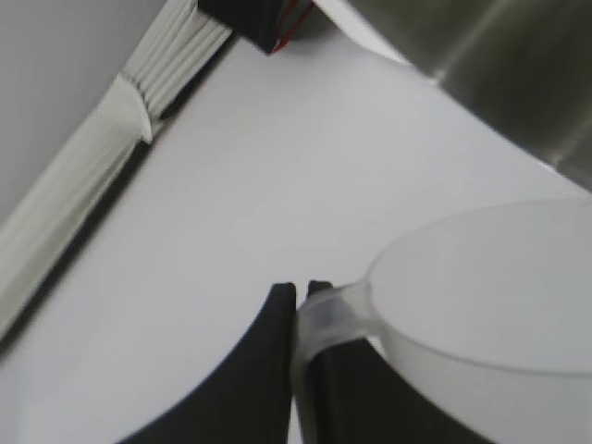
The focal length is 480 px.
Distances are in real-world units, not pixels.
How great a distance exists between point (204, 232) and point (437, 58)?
707 millimetres

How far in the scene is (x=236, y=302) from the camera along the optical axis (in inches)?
27.96

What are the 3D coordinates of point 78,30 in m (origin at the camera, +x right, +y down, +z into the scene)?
(-0.551, -0.438, 1.167)

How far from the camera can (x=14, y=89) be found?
3.584ft

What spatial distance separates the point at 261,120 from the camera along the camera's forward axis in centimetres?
94.1

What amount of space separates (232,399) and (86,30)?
132.0 cm

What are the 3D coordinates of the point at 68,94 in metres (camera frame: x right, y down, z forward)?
(-0.597, -0.291, 1.214)

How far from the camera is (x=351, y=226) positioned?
641mm

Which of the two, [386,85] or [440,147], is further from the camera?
[386,85]

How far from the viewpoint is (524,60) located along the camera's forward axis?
0.644 feet

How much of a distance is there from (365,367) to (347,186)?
609mm

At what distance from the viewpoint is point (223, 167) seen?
942 mm

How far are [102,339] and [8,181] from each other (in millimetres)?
519

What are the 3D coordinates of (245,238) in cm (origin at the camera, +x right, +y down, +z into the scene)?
(-9.5, 4.7, 77.6)

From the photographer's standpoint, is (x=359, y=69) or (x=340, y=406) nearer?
(x=340, y=406)

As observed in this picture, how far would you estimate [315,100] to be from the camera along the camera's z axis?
0.849 m

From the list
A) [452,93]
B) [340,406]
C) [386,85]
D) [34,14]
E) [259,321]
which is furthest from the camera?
[34,14]

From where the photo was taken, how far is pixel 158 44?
1353 mm

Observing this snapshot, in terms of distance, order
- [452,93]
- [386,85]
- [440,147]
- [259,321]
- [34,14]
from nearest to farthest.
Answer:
1. [259,321]
2. [452,93]
3. [440,147]
4. [386,85]
5. [34,14]

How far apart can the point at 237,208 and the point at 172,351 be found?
0.839 ft

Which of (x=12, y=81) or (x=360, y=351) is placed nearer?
(x=360, y=351)

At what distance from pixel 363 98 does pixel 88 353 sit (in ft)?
2.291

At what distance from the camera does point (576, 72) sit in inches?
7.40
